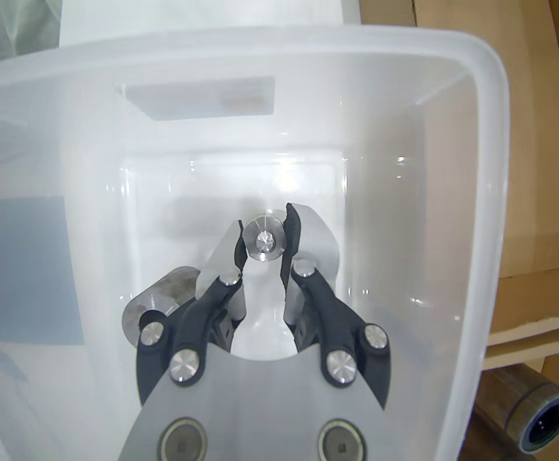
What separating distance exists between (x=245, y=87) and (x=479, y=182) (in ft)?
0.29

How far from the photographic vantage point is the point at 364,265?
0.484 feet

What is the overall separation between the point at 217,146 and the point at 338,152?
90 mm

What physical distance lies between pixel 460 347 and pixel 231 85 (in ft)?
0.42

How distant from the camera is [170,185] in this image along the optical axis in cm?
15.7

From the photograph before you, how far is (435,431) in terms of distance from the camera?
8.0cm

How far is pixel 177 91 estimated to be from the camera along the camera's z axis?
0.08 meters

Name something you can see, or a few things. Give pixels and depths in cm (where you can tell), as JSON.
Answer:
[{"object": "clear plastic bin", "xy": [488, 183]}, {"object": "small shiny metal cylinder", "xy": [264, 243], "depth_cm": 10.4}]

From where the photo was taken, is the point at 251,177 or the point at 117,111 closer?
the point at 117,111

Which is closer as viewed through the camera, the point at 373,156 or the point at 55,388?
the point at 373,156

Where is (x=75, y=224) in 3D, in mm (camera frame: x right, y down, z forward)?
(-150, 2, 153)

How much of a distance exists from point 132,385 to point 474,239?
0.827 feet

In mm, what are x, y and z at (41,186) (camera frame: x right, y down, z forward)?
(-175, -27, 148)

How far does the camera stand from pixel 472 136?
2.53 inches

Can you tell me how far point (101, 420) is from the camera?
17.0 centimetres

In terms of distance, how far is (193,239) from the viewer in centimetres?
16.1

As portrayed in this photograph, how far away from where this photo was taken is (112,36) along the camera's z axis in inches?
5.80

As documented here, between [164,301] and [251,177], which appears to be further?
[251,177]
